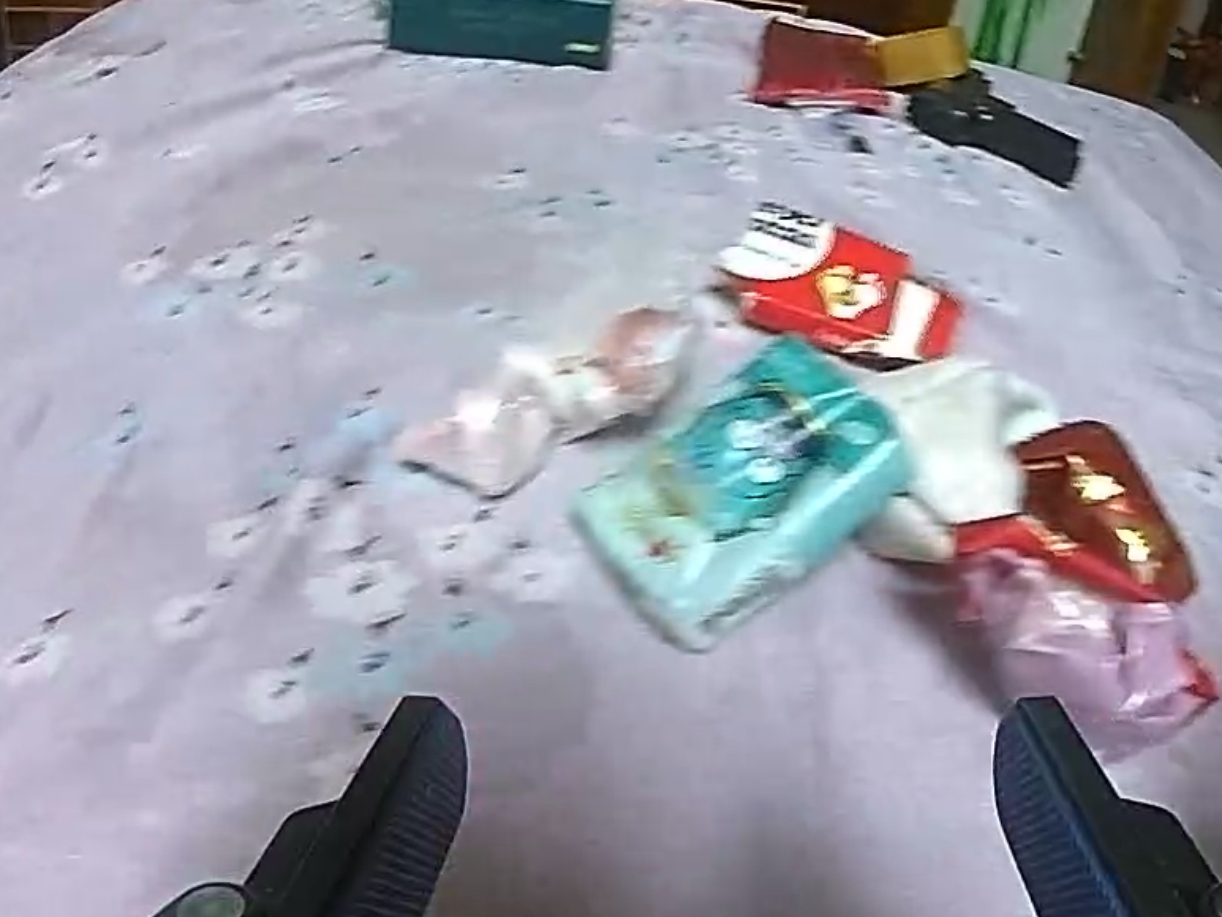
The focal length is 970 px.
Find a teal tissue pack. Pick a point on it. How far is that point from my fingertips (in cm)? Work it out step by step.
Where the fingertips would meet: at (730, 712), depth ≈ 13.1 cm
Teal tissue pack: at (786, 459), depth ≈ 24.7 cm
Ahead = object depth - fingertip depth = 24.7 - 13.1 = 11.6 cm
Right of the fingertips ≈ 1.4 cm
Down from the fingertips ≈ -3.5 cm
Total distance = √(ahead² + right² + down²) = √(11.6² + 1.4² + (-3.5)²) = 12.2 cm
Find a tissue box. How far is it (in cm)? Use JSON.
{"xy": [514, 10], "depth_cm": 54.5}
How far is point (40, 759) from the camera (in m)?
0.179
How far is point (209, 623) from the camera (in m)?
0.221
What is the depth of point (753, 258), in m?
0.359
